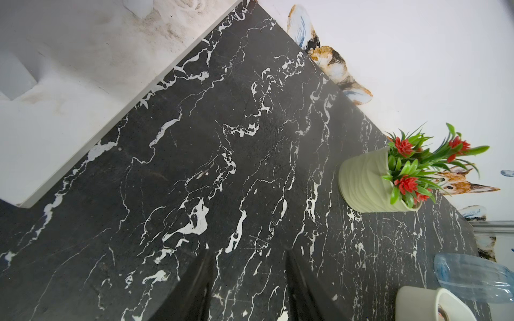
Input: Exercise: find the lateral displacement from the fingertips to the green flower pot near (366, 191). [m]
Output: Roughly 0.189 metres right for the green flower pot near (366, 191).
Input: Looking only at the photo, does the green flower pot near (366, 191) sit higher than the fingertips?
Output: Yes.
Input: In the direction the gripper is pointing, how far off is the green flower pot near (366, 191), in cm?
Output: 17.5 centimetres ahead.
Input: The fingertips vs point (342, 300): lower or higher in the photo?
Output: In the photo, the fingertips appear higher than point (342, 300).
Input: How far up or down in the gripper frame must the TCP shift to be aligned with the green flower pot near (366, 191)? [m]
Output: For the arm to point straight at the green flower pot near (366, 191), its up/down shift in the gripper frame is 0.091 metres down.
